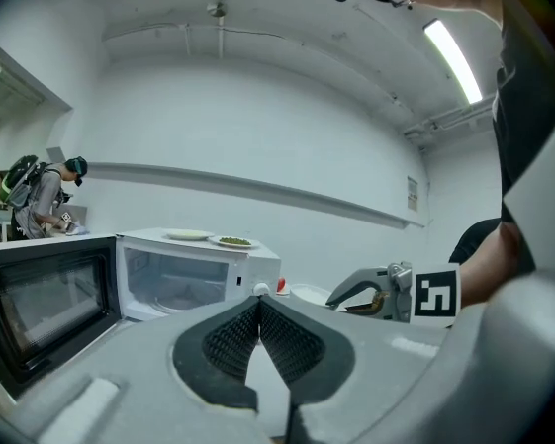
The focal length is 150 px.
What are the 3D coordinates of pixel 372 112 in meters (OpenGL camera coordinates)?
(1.574, 1.763, -1.919)

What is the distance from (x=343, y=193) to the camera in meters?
1.681

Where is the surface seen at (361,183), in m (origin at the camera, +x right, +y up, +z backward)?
(1.077, 0.489, -1.775)

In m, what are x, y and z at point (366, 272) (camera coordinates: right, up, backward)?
(0.143, -0.080, -0.217)

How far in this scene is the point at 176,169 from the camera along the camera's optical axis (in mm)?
1192

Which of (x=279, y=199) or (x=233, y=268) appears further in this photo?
(x=279, y=199)

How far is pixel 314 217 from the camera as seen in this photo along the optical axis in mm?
1709

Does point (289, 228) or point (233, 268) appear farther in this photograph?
point (289, 228)

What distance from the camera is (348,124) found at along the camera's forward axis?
1742 mm

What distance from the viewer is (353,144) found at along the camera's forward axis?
5.742 ft

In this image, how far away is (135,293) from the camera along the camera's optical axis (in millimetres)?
313

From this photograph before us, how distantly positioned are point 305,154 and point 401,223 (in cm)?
210.9

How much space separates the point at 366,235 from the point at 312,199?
39.39 inches

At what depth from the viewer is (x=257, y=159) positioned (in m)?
1.387

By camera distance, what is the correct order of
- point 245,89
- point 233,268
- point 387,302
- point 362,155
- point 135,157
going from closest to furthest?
point 387,302
point 233,268
point 135,157
point 245,89
point 362,155

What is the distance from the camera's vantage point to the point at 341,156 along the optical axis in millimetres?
1683

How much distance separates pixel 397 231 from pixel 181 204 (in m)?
3.118

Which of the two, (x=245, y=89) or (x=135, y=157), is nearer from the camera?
(x=135, y=157)

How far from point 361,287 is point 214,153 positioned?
1.484m

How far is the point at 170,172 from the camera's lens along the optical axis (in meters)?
1.257

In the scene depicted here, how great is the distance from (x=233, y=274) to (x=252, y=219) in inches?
46.65

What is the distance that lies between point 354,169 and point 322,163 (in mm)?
495

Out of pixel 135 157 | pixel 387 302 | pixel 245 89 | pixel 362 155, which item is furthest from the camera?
pixel 362 155
